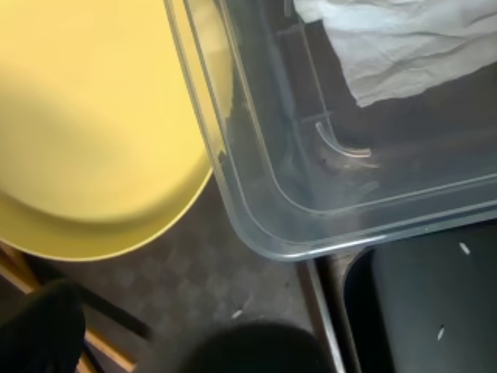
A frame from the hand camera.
Tell me how far into the scene the round yellow plate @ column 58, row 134 sits, measured from the camera. Measure in cm. Leave out the unit.
=> 28.1
Relative to my fingertips, how far to the side is the round yellow plate? Measure in cm.
=> left 15.1
